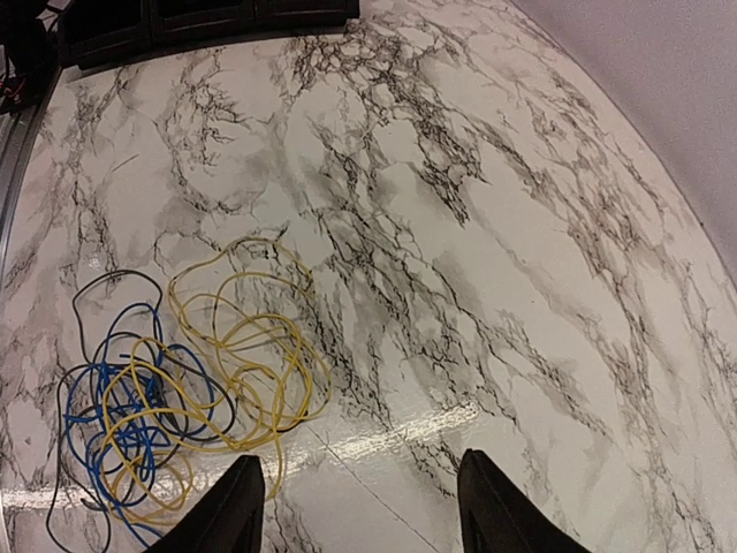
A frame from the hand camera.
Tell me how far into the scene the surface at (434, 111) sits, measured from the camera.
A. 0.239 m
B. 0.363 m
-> B
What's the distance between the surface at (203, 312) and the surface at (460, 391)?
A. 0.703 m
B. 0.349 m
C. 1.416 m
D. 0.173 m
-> D
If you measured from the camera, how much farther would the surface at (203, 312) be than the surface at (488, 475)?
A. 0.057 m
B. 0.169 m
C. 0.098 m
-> B
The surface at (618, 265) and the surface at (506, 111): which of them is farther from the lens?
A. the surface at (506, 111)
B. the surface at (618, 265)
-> A
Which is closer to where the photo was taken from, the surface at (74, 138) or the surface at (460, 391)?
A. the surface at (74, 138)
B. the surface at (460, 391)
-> B
